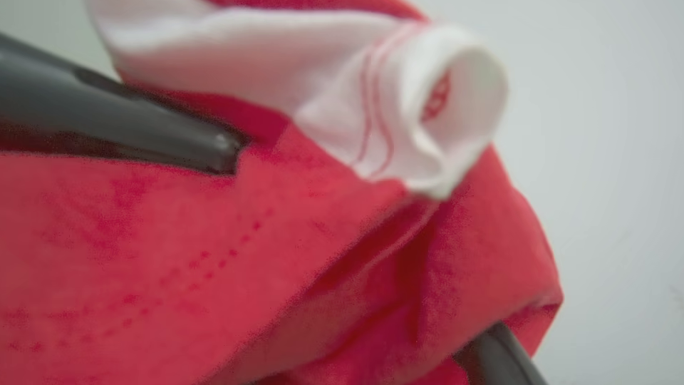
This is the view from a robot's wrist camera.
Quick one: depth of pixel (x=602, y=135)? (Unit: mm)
485 millimeters
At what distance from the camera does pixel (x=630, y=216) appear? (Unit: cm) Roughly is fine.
47 centimeters
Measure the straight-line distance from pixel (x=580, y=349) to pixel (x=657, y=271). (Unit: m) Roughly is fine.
0.18 meters
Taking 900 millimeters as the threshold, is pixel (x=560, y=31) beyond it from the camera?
no
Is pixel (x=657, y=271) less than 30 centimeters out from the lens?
no
